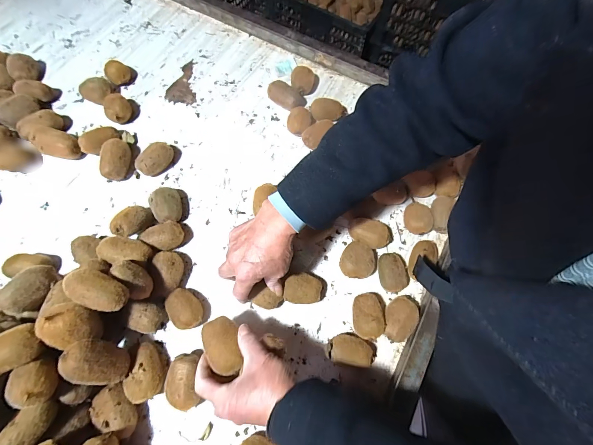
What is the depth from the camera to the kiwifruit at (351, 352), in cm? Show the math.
Opposite edges: (328, 351), (375, 351)
Real span across the line of sight ~ 6.8 cm
Span in pixels = 375 - 328 = 47 px
Focal length ~ 290 px
Distance from the camera = focal length * real span / span in pixels = 290 * 6.8 / 47 = 42.0 cm
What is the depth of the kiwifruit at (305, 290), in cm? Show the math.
Opposite edges: (283, 288), (323, 288)
Real span across the line of sight ~ 6.3 cm
Span in pixels = 323 - 283 = 40 px
Distance from the camera = focal length * real span / span in pixels = 290 * 6.3 / 40 = 45.7 cm
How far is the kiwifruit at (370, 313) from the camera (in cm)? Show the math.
Opposite edges: (368, 292), (368, 339)
Real span across the line of sight ~ 7.2 cm
Span in pixels = 339 - 292 = 47 px
Distance from the camera = focal length * real span / span in pixels = 290 * 7.2 / 47 = 44.4 cm
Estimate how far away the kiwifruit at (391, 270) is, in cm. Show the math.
Opposite edges: (393, 252), (393, 293)
Real span across the line of sight ~ 6.7 cm
Span in pixels = 293 - 252 = 41 px
Distance from the camera = focal length * real span / span in pixels = 290 * 6.7 / 41 = 47.4 cm
